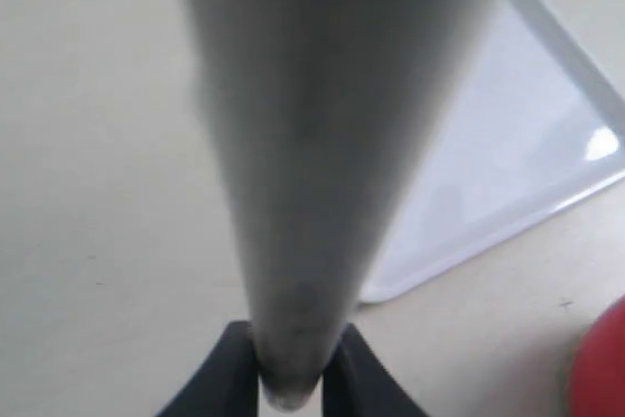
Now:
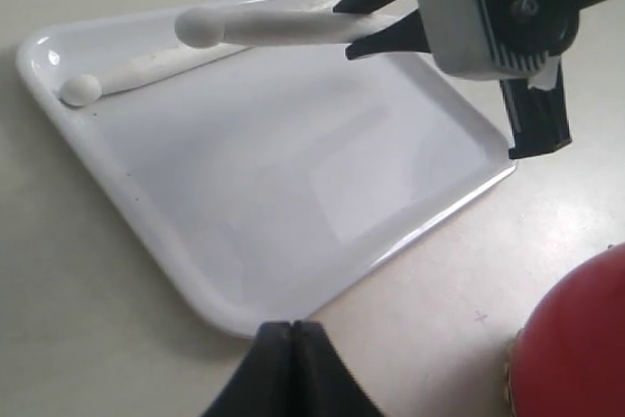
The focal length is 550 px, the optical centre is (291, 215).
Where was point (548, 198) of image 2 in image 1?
out of view
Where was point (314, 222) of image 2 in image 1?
[430, 209]
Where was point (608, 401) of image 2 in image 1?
out of view
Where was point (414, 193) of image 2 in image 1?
[531, 185]
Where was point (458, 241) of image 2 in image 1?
[564, 233]
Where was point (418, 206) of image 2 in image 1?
[531, 199]
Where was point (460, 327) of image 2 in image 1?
[544, 310]
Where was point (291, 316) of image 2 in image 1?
[397, 287]
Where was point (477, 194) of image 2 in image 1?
[596, 190]
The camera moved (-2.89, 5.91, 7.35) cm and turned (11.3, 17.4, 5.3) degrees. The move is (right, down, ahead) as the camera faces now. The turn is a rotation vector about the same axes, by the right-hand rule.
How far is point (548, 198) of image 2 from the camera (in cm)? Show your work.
Same point in image 1: out of view, so can't triangulate
Estimated depth ≈ 36.5 cm
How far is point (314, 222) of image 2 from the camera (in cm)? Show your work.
Same point in image 1: (430, 209)
Lens distortion: small
With the camera's turn undone = (430, 209) rotated by (-11.3, -17.4, -5.3) degrees = (265, 313)
Parallax in y = 313 − 222 = 91 px
Pixels from centre = 313 − 215 = 98 px
Depth = (focal length × move down − pixels from centre × move ahead) ÷ parallax = (550 × 5.91 − 98 × 7.35) ÷ 91 = (3250.5 − 720.3) ÷ 91 = 2530.2 ÷ 91 = 27.8 cm
